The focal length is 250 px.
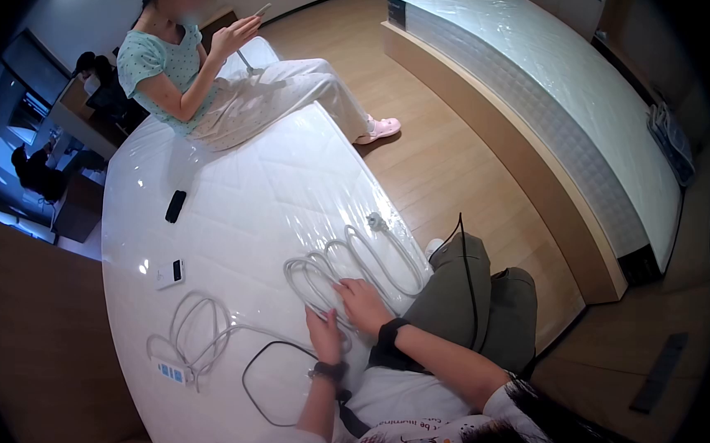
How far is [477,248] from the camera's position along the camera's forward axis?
49.0 centimetres

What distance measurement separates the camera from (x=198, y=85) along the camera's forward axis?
507mm

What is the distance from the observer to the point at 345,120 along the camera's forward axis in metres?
0.930

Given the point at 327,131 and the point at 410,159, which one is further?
the point at 410,159

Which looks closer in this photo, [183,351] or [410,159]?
[183,351]

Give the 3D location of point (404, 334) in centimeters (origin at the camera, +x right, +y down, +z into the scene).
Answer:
(8.3, 18.3, 38.1)

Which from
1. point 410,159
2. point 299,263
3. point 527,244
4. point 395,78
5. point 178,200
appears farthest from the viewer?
point 395,78

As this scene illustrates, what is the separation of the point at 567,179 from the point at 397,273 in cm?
84.3

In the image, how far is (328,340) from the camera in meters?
0.444

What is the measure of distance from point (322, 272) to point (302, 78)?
1.993ft

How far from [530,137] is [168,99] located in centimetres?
126.0

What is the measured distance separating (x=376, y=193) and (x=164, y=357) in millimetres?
779

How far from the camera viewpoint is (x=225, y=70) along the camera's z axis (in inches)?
36.82

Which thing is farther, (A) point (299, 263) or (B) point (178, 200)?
(B) point (178, 200)

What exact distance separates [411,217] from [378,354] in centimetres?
71.4

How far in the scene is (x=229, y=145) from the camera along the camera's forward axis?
71.7 cm

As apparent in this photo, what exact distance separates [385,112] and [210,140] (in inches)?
42.55

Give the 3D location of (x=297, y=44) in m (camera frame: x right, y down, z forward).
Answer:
(-0.485, -1.582, 1.805)

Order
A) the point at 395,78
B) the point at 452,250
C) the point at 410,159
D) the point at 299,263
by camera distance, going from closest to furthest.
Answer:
the point at 452,250, the point at 299,263, the point at 410,159, the point at 395,78

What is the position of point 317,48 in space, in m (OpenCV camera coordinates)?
(-0.287, -1.419, 1.698)

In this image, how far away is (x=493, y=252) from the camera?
2.961 feet

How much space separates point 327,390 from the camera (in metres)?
0.372

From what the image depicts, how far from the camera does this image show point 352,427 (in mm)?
324
